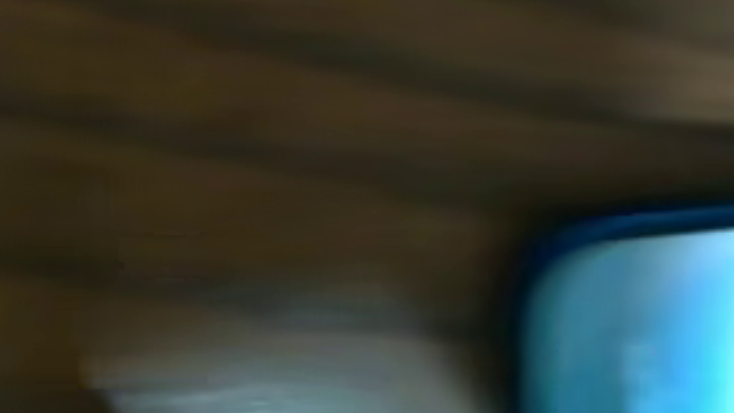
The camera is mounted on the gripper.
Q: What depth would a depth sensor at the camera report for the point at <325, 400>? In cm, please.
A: about 8.8 cm
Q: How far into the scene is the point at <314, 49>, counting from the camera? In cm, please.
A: about 7.9 cm
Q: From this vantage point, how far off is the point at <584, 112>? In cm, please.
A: about 8.5 cm
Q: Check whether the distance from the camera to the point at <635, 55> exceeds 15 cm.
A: no
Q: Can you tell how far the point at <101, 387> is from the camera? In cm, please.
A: about 8.3 cm
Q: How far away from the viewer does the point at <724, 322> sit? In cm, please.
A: about 9.1 cm
